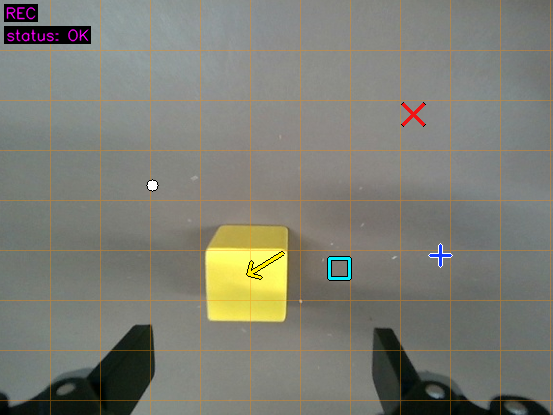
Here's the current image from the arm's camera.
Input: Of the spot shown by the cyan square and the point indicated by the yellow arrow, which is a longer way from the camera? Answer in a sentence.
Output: The more distant is the spot shown by the cyan square.
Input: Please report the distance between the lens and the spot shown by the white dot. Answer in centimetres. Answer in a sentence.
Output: That's 27.4cm.
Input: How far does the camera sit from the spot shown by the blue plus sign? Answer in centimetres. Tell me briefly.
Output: Approximately 27.6cm.
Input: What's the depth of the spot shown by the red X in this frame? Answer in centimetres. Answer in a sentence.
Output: The spot shown by the red X sits about 25.2cm away.
